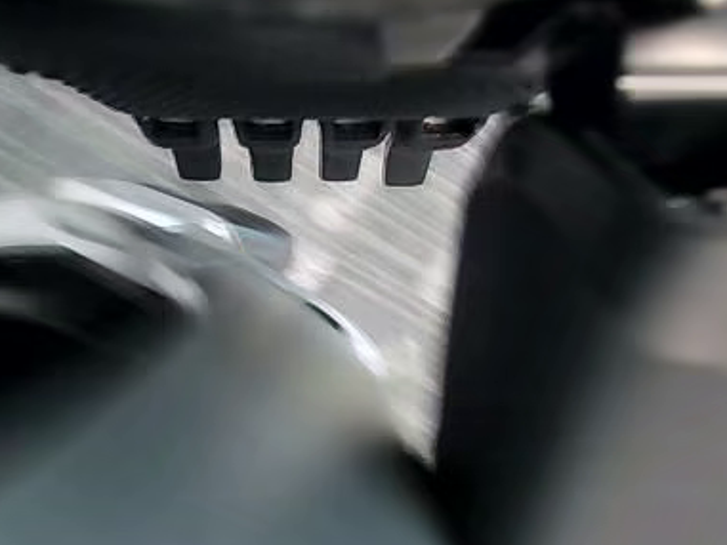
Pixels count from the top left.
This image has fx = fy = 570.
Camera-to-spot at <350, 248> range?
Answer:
Roughly 26.7 inches
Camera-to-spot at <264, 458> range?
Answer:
Roughly 3.1 inches
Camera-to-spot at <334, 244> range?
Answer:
Roughly 26.5 inches
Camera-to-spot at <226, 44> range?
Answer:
Roughly 2.0 inches
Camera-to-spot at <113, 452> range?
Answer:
Roughly 2.7 inches
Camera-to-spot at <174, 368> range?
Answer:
Roughly 3.6 inches
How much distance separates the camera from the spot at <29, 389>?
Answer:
Roughly 2.9 inches
